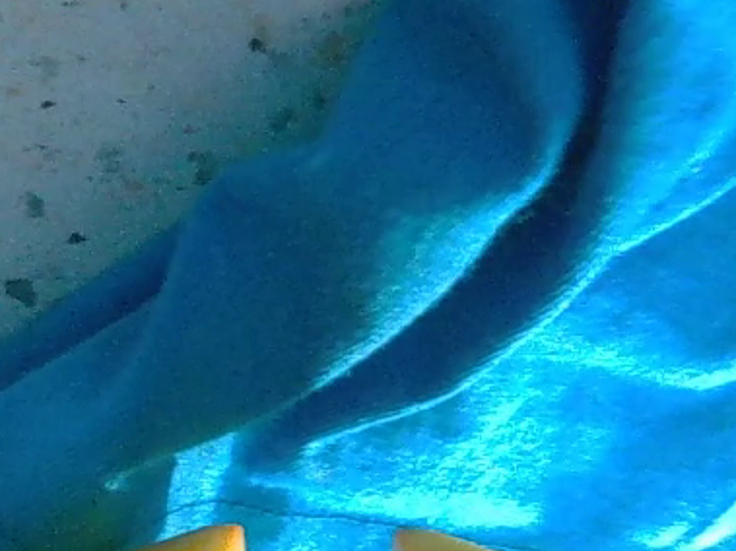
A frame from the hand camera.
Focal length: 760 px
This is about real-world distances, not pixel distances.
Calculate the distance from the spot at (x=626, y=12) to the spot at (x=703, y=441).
7.2 centimeters.
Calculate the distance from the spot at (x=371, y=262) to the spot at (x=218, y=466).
4.0 centimeters.
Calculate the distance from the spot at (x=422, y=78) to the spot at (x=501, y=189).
1.4 centimeters.
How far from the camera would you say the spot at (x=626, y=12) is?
8.0 centimeters.
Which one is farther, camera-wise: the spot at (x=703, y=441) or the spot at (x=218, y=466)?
The spot at (x=703, y=441).
